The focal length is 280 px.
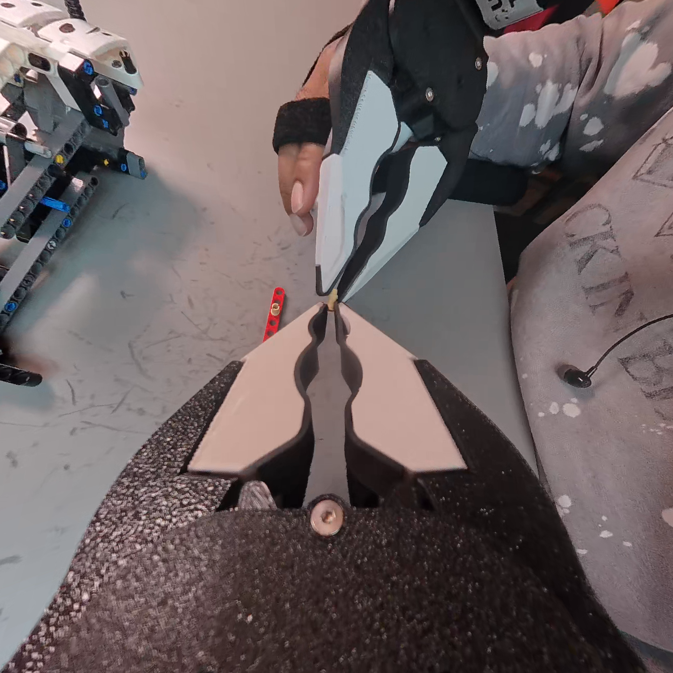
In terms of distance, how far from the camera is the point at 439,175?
161mm

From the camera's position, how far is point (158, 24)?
271 millimetres

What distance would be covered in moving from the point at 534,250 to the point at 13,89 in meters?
0.37

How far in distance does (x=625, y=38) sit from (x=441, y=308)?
0.26m

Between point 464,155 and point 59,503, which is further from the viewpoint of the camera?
point 464,155

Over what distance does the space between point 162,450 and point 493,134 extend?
362mm

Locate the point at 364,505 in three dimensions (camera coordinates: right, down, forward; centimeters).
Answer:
(1.6, 10.1, 16.8)

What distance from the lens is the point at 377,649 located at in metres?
0.04

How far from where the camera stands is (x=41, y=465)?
0.453 ft

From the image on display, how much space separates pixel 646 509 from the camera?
0.16m

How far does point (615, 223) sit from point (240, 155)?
0.954 ft

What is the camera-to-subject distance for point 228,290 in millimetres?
196

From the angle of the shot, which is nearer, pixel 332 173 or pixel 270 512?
pixel 270 512

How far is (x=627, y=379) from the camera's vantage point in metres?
0.18

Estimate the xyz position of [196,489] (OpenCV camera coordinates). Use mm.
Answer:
(-30, 32, 60)

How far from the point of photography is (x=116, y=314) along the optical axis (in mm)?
172

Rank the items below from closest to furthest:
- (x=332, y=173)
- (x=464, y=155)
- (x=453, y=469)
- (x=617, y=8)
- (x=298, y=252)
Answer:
(x=453, y=469), (x=332, y=173), (x=464, y=155), (x=298, y=252), (x=617, y=8)

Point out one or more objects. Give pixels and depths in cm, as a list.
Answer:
- table [153, 327]: 17.4 cm
- red beam [273, 319]: 19.3 cm
